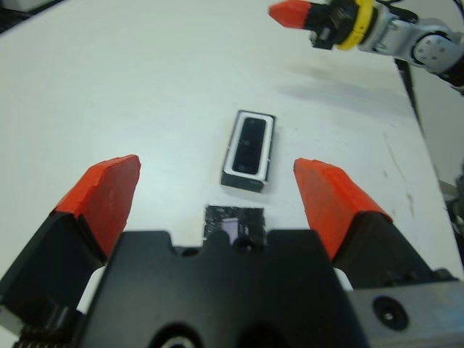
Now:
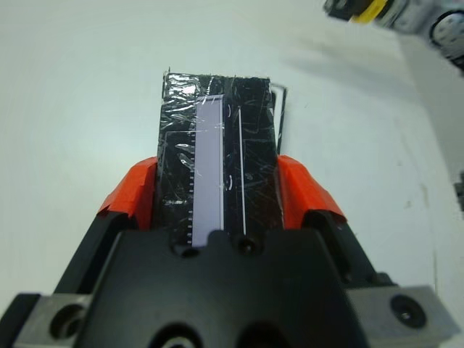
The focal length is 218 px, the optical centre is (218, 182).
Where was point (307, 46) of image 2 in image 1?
[299, 72]
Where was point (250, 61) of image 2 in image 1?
[246, 92]
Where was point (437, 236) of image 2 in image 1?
[422, 242]
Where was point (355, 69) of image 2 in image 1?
[345, 89]
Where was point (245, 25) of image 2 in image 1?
[242, 58]
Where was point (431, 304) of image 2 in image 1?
on the gripper
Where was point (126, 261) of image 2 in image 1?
on the gripper
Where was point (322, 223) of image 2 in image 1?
on the gripper
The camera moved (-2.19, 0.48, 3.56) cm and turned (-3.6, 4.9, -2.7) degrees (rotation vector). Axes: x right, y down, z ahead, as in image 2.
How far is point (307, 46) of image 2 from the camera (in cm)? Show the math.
In image 1: (299, 72)
Lens distortion: small
Without the rotation = (299, 72) rotated by (3.6, -4.9, 2.7) degrees = (286, 61)
Parallax in x = 286 − 307 = -21 px
Pixels from centre = 286 − 218 = 68 px
Depth = (focal length × move right − pixels from centre × move ahead) / parallax = (218 × (-2.19) − 68 × 3.56) / (-21) = (-477.42 − 242.08) / (-21) = -719.5 / (-21) = 34.3 cm
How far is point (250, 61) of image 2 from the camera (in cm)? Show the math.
In image 1: (246, 92)
Lens distortion: small
Without the rotation = (246, 92) rotated by (3.6, -4.9, 2.7) degrees = (232, 77)
Parallax in x = 232 − 250 = -18 px
Pixels from centre = 232 − 218 = 14 px
Depth = (focal length × move right − pixels from centre × move ahead) / parallax = (218 × (-2.19) − 14 × 3.56) / (-18) = (-477.42 − 49.84) / (-18) = -527.26 / (-18) = 29.3 cm
